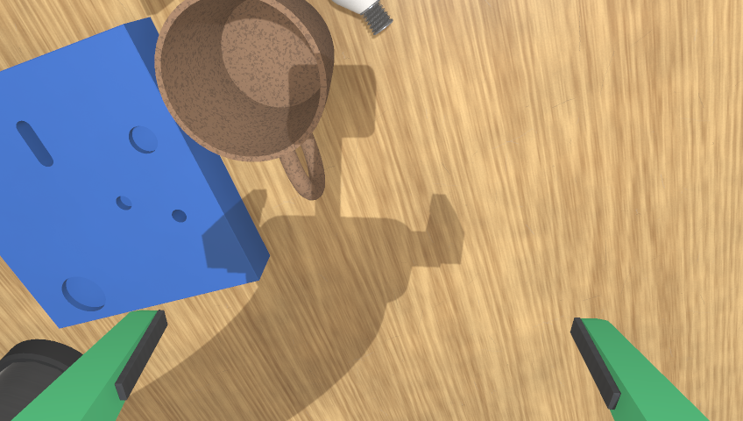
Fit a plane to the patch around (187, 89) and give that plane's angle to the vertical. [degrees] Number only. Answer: 4
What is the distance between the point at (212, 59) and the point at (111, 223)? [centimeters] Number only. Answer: 13.4
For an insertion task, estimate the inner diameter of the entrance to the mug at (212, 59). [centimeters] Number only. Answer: 7.7
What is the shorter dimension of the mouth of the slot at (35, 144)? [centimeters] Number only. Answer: 1.0
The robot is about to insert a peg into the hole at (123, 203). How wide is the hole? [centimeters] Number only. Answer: 1.1
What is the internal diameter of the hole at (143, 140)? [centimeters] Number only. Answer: 1.8
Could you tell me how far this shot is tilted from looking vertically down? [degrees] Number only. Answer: 29
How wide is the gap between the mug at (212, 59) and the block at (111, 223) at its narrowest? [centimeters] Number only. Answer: 2.7
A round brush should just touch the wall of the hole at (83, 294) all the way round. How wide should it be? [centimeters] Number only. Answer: 3.3
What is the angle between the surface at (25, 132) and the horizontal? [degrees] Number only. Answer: 90
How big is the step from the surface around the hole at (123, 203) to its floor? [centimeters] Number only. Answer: 0.6
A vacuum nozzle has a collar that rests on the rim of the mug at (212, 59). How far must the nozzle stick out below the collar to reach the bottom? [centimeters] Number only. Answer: 7.0
